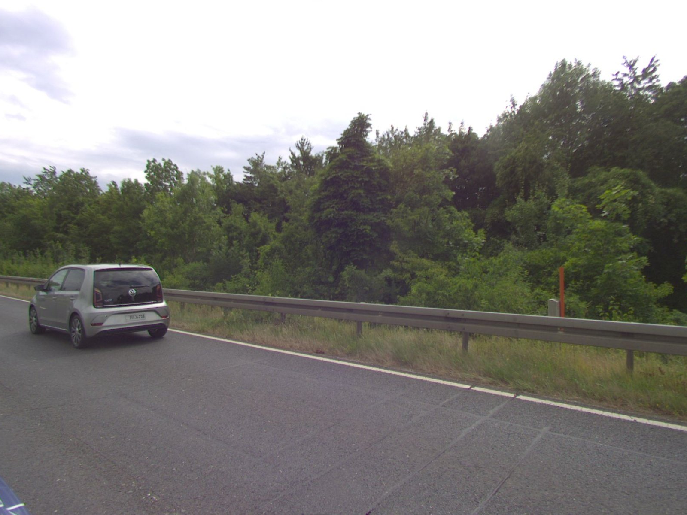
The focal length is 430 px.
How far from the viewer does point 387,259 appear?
12.9 m

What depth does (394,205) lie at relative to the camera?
12.6 meters

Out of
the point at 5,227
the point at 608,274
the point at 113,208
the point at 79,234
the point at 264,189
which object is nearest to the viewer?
the point at 608,274

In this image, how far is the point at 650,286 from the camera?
1073cm

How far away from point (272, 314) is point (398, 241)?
4607mm

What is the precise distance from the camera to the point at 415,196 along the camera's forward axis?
1192 cm

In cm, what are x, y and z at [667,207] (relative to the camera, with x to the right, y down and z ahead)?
(1383, -210, 1911)

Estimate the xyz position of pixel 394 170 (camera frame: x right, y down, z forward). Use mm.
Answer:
(1506, -2502, 12746)

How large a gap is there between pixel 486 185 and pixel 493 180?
45 centimetres

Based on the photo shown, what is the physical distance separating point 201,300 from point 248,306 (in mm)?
1931

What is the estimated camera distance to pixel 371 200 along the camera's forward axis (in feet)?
40.1

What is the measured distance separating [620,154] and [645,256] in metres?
15.0

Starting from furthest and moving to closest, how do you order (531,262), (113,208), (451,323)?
(113,208), (531,262), (451,323)

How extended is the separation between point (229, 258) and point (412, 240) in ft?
23.2

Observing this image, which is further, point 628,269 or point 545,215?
point 545,215

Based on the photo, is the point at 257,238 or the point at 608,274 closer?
the point at 608,274

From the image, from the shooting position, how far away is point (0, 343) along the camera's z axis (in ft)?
25.5

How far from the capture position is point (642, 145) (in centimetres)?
2277

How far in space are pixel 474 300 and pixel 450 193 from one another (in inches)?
181

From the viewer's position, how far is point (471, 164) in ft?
81.2

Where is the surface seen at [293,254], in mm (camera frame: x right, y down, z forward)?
(-1911, -117, 16072)

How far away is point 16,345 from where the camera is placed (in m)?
7.54

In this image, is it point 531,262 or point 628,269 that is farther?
point 531,262
